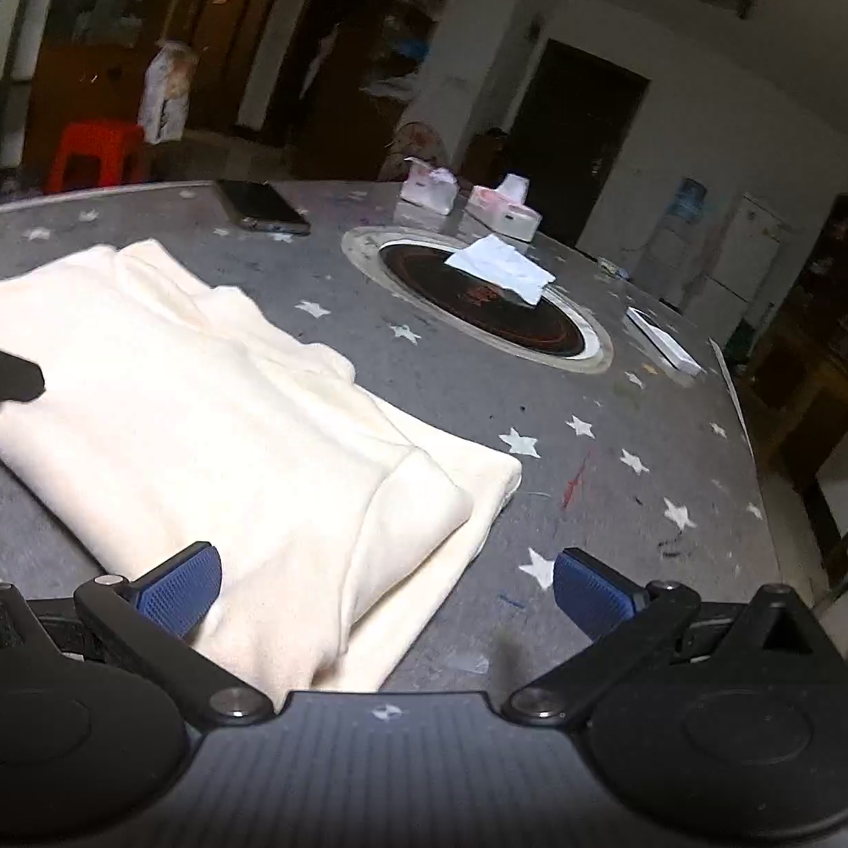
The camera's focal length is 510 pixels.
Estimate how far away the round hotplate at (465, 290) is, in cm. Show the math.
Real size ≈ 23.9 cm
Endpoints: (381, 249), (583, 348)
Size in pixels = √((583 − 381)² + (348 − 249)²) = 225 px
Distance = focal length × real size / size in pixels = 510 × 23.9 / 225 = 54.2 cm
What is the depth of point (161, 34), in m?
1.665
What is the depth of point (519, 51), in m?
3.649
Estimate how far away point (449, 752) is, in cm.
4.8
